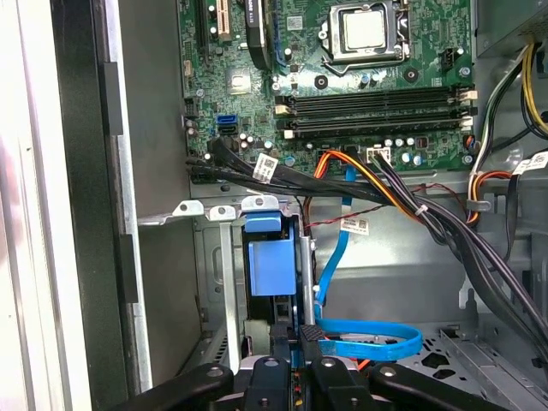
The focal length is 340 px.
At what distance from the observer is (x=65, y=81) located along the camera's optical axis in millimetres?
144

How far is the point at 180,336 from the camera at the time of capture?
0.832 ft

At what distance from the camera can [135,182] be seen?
6.11 inches

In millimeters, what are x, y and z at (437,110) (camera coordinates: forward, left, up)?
(279, -136, 83)

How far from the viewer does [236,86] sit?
0.967ft

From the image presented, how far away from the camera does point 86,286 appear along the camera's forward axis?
0.492 ft

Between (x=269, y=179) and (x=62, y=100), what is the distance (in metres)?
0.13

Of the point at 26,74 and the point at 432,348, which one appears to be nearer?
the point at 432,348

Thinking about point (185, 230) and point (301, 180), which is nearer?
point (301, 180)

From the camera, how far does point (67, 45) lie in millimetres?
143

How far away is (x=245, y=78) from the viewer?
0.29 metres

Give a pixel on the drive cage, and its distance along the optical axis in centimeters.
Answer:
[224,258], 16.4 centimeters

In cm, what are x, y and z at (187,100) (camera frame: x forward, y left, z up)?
(29.4, 7.4, 9.6)

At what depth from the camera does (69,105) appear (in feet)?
0.48

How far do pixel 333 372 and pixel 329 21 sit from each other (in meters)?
0.28

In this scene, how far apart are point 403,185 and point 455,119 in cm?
8.5

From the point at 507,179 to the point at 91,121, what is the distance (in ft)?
0.86

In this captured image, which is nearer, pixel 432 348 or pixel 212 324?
pixel 432 348
